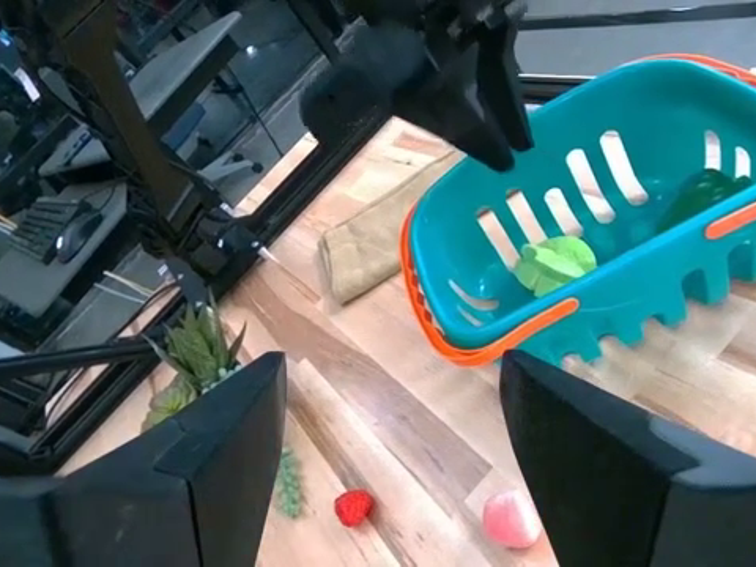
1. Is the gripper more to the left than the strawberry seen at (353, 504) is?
No
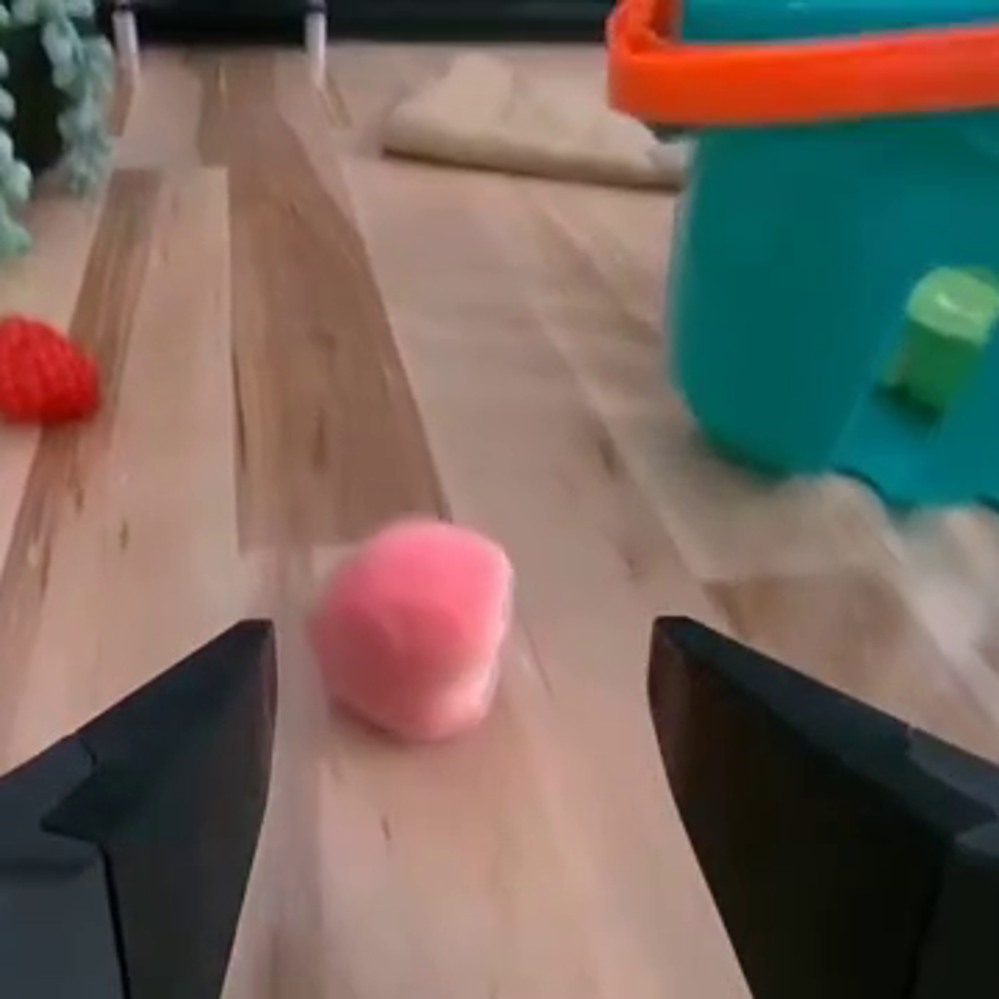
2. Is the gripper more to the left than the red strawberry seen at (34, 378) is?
No
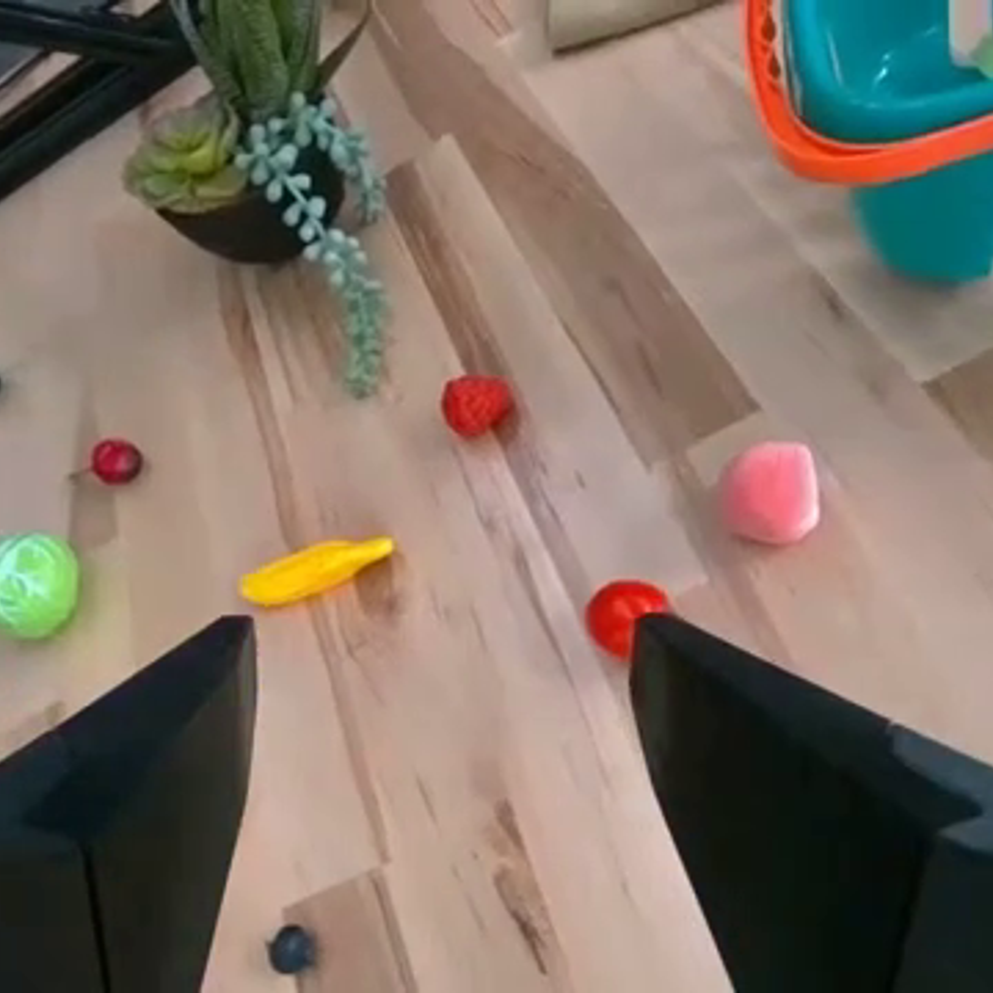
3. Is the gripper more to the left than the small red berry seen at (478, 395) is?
Yes
